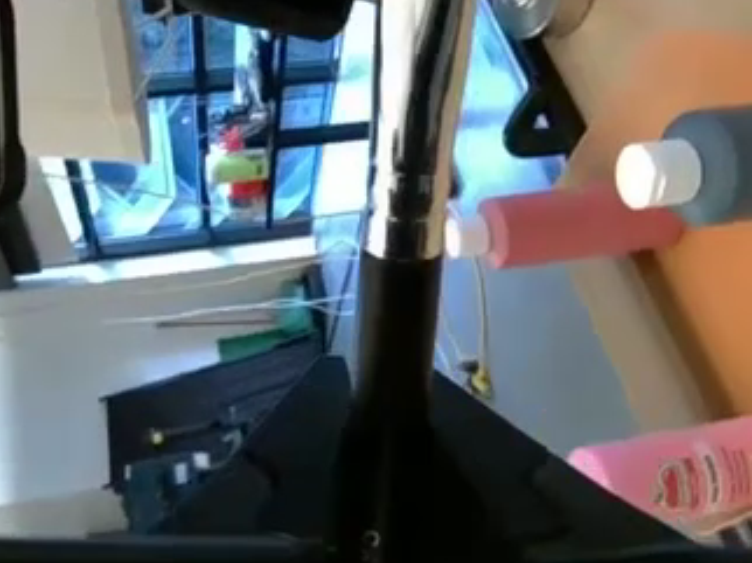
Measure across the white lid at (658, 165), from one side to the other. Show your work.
Real size ≈ 2.6 cm
Opposite edges: (658, 141), (658, 206)
Size in pixels = 206 - 141 = 65 px
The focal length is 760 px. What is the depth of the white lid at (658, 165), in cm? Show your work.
Depth = focal length * real size / size in pixels = 760 * 2.6 / 65 = 30.4 cm
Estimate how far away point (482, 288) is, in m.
2.890
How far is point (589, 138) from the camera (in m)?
0.619
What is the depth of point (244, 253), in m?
5.011
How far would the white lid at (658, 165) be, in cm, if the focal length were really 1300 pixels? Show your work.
Depth = focal length * real size / size in pixels = 1300 * 2.6 / 65 = 52.0 cm
